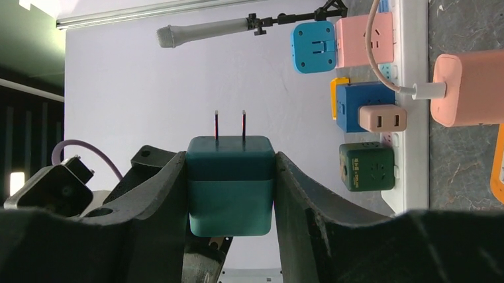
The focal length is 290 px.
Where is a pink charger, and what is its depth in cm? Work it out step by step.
Pixel: (477, 74)
Opposite edges: (474, 52), (474, 124)
Span in pixels = 124 − 52 = 72 px
True span ≈ 4.1 cm
Distance = focal length × true span ÷ span in pixels = 290 × 4.1 ÷ 72 = 16.5 cm
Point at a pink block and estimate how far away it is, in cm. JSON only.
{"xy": [351, 25], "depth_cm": 34.0}
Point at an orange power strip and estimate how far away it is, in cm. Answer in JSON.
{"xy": [503, 184], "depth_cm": 18.7}
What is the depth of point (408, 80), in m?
0.323
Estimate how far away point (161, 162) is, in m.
0.231
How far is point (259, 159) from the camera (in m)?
0.125
